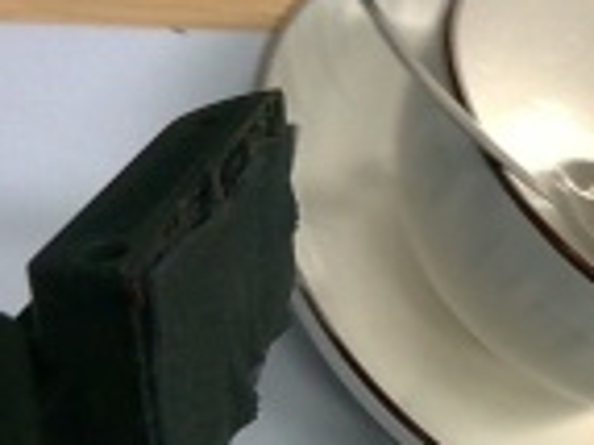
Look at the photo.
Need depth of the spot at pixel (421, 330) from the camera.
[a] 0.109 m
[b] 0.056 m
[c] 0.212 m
c
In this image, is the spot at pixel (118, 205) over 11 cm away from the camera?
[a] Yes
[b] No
b
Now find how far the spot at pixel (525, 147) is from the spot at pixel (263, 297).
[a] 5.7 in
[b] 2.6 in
a
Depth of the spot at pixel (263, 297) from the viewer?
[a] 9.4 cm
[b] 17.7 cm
a
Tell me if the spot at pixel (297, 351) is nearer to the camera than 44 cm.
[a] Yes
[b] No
a
